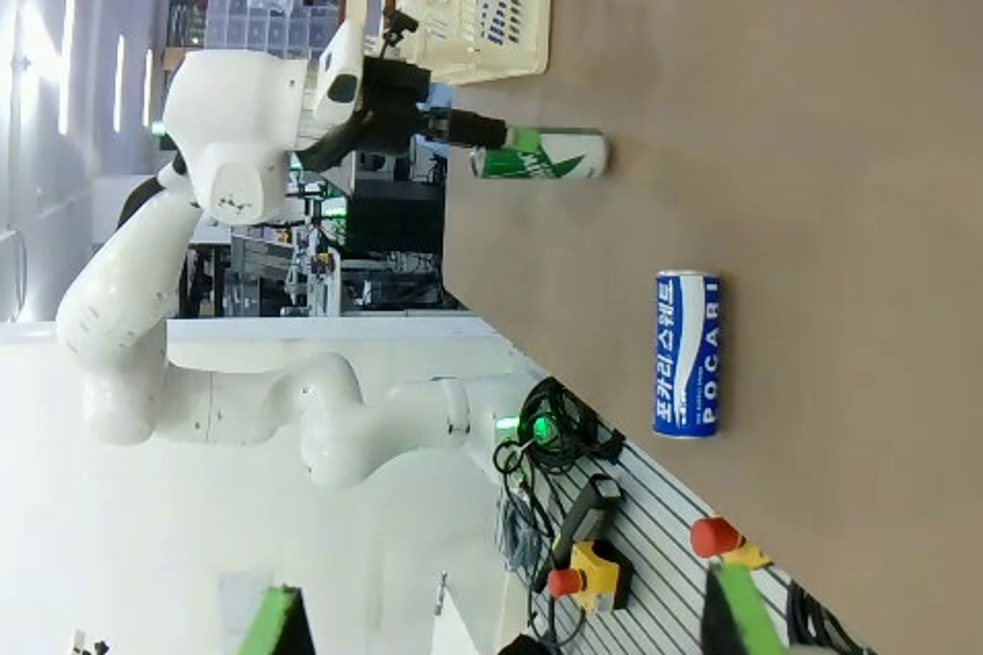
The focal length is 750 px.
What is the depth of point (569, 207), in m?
0.835
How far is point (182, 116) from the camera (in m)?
0.614
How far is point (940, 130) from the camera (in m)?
0.357
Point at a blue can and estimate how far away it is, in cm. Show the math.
Location: (689, 297)
Edge pixels: (687, 437), (689, 273)
Size in pixels = sqrt((689 - 687)^2 + (437 - 273)^2) = 164 px
Physical size ≈ 13.0 cm
Distance = focal length * physical size / size in pixels = 750 * 13.0 / 164 = 59.5 cm
